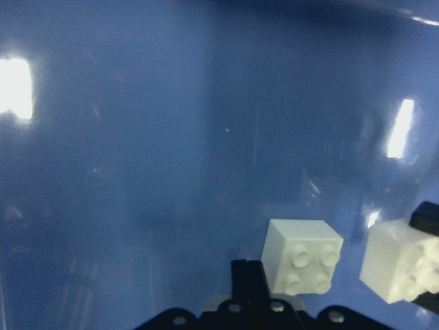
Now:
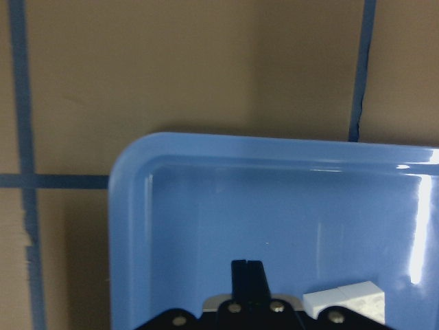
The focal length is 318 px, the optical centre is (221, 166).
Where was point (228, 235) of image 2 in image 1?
[165, 113]
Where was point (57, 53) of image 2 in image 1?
out of view
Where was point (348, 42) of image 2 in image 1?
out of view
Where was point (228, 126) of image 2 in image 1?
out of view
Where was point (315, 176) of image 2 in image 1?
[331, 16]
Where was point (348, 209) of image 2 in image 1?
[375, 88]
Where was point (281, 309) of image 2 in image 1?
on the gripper
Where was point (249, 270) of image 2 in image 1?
on the gripper
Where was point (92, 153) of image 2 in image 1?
out of view
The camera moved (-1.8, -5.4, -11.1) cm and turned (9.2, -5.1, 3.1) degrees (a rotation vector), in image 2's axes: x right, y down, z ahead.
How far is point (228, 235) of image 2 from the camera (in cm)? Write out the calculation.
Same point in image 1: (165, 113)
Lens distortion: small
With the camera's turn undone = (165, 113) rotated by (-9.2, 5.1, -3.1) degrees = (193, 167)
Shift in y = 167 - 235 = -68 px
Pixels from centre = 167 - 166 = 1 px
Depth = (focal length × move down - pixels from centre × move ahead) / shift = (318 × (-5.4) - 1 × (-11.1)) / (-68) = (-1717.2 - (-11.1)) / (-68) = -1706.1 / (-68) = 25.1 cm
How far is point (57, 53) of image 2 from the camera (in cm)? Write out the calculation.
Same point in image 1: out of view, so can't triangulate
Depth by eye ≈ 20.6 cm
